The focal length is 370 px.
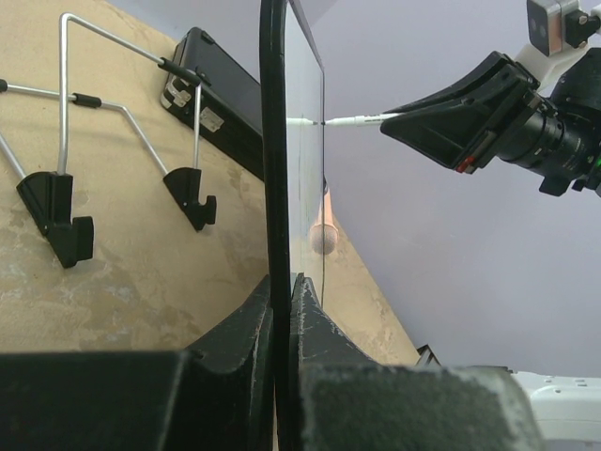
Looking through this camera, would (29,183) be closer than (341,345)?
No

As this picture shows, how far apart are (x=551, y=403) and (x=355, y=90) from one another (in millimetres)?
637

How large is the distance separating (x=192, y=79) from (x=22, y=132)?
0.15 m

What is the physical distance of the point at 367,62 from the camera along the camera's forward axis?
0.76 m

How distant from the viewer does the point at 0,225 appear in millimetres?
241

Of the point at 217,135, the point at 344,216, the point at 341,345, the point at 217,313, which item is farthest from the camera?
the point at 344,216

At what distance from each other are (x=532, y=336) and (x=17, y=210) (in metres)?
0.75

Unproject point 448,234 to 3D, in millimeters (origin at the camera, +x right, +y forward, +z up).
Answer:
(272, 700, -11)

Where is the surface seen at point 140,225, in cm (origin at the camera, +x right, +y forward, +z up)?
(-15.3, 33.6, 0.2)

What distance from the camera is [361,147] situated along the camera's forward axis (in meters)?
0.77

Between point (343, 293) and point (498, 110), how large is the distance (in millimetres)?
360

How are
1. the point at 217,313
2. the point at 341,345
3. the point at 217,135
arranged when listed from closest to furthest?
1. the point at 341,345
2. the point at 217,313
3. the point at 217,135

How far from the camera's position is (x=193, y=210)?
388mm

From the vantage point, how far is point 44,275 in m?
0.24

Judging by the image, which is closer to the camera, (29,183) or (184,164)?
(29,183)

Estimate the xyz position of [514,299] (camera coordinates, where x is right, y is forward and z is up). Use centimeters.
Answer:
(37.4, 65.4, -12.7)

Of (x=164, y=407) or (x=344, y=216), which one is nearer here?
(x=164, y=407)

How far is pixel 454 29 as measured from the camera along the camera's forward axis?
68.3 centimetres

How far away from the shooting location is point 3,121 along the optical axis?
11.26 inches

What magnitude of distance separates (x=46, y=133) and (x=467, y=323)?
702 mm

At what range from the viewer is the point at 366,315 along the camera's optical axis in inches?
24.17

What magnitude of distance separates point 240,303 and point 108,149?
7.98 inches

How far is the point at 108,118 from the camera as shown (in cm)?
38.6
